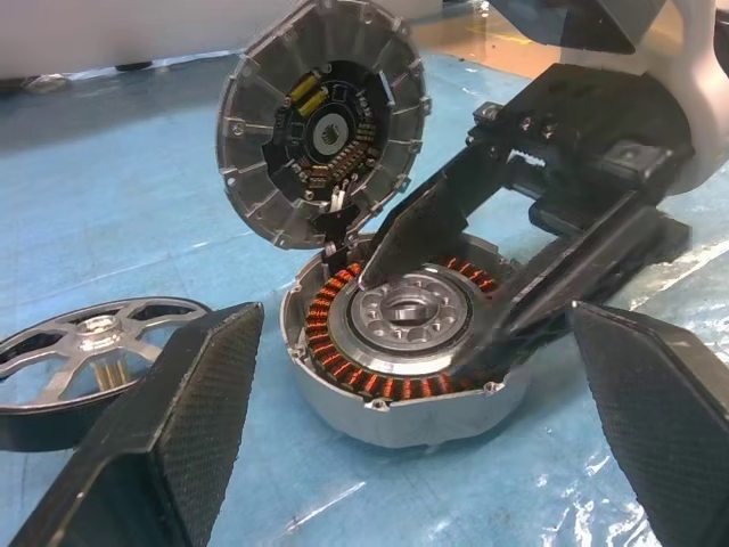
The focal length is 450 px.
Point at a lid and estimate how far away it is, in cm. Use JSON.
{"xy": [325, 105], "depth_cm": 15.9}
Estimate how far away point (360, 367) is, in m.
0.153
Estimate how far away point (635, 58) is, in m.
0.139
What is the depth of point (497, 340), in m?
0.131
